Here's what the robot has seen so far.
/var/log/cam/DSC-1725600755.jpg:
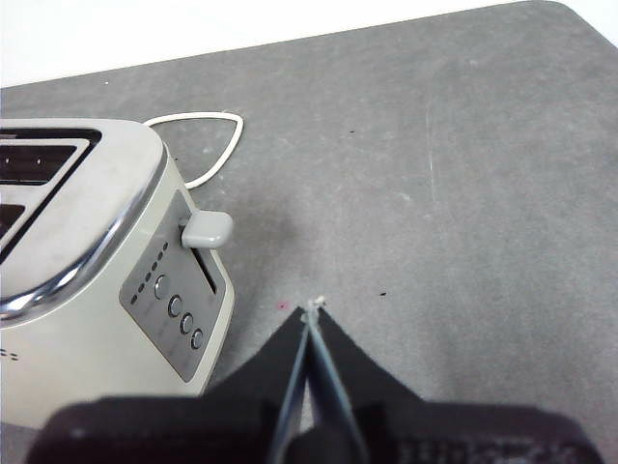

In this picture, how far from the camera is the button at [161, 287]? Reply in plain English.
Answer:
Approximately 10.1 inches.
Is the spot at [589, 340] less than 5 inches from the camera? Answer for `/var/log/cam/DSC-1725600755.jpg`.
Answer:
no
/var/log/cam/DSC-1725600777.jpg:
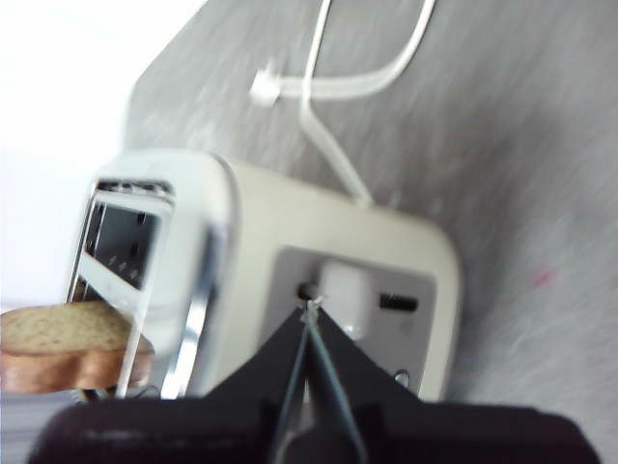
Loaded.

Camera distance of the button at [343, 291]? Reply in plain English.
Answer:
Approximately 6.9 inches.
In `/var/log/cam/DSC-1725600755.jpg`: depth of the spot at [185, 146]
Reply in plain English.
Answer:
Around 22.3 inches.
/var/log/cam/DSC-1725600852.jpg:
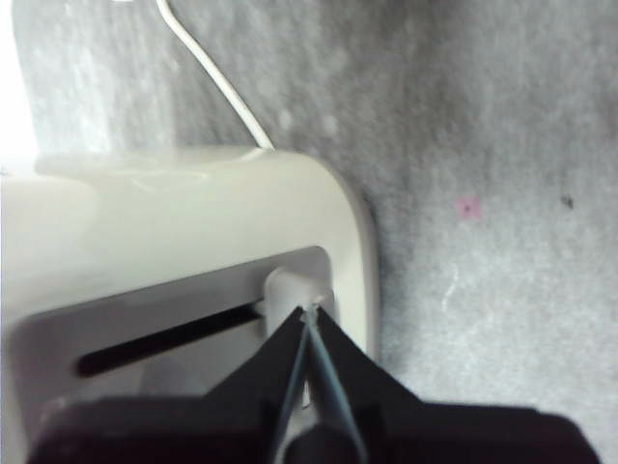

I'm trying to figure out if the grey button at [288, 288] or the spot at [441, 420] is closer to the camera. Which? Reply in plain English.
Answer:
The spot at [441, 420] is closer to the camera.
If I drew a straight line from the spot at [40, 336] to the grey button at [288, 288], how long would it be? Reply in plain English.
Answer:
About 2.8 inches.
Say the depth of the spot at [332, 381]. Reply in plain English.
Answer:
3.5 inches from the camera.
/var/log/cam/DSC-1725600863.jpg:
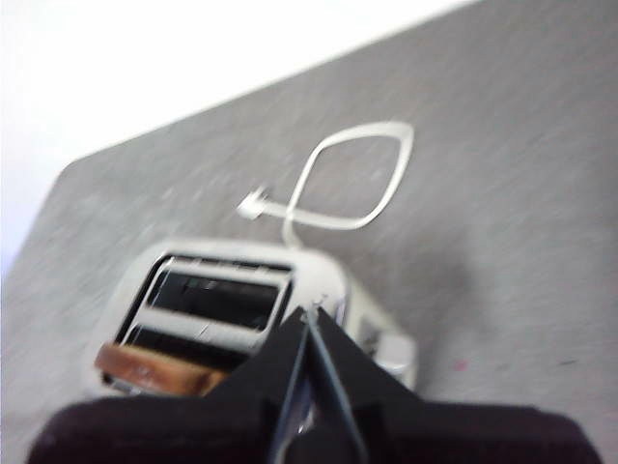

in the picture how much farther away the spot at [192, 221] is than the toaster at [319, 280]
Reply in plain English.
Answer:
Depth difference is 16.3 inches.
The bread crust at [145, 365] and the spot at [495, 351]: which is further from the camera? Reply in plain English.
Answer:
That would be the spot at [495, 351].
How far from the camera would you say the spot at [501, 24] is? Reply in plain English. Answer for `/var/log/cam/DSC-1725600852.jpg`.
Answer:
That's 5.9 inches.
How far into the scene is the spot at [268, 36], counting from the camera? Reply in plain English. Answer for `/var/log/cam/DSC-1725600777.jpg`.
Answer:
The camera is 21.8 inches from the spot at [268, 36].
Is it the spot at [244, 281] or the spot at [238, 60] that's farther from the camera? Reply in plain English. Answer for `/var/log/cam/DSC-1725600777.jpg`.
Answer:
The spot at [238, 60] is further.
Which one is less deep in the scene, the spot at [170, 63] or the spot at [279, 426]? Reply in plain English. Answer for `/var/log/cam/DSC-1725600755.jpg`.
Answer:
That would be the spot at [279, 426].
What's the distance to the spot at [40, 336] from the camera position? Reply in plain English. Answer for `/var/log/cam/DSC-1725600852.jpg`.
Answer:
Around 4.4 inches.
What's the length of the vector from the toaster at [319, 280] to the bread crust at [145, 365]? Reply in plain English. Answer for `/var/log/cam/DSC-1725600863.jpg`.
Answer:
About 5.4 inches apart.
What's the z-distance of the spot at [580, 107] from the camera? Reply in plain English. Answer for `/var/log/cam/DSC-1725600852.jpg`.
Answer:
Roughly 5.4 inches from the viewpoint.
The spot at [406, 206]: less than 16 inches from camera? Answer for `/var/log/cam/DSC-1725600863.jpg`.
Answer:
no
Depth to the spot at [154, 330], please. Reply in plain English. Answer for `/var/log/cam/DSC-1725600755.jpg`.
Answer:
I'd estimate 10.0 inches.
